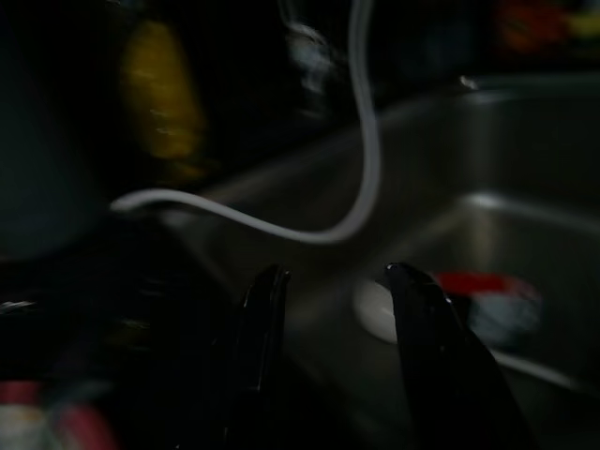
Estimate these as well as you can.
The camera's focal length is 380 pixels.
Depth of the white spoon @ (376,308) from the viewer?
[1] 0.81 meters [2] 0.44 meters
2
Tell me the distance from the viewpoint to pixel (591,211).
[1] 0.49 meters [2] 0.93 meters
1
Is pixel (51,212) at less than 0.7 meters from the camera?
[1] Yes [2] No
1
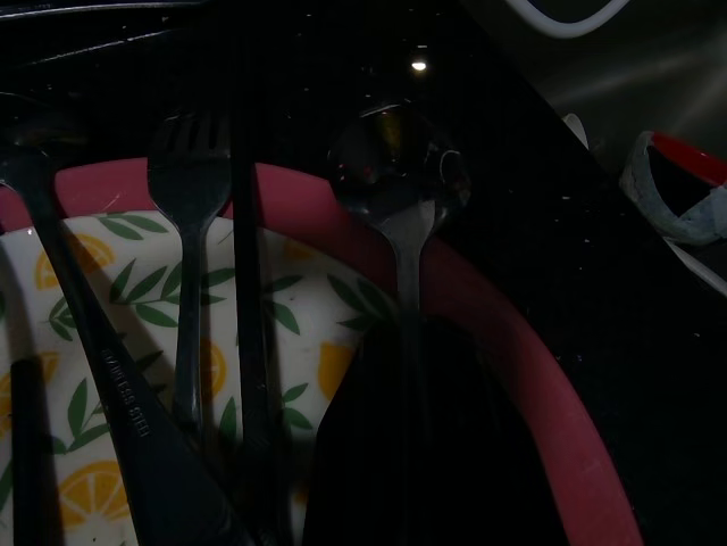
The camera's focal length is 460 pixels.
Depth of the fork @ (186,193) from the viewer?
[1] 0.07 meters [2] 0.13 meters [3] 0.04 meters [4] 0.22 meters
2
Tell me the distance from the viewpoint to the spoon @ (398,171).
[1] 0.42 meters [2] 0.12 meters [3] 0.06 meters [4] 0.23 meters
2
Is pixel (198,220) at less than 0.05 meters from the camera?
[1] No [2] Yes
1
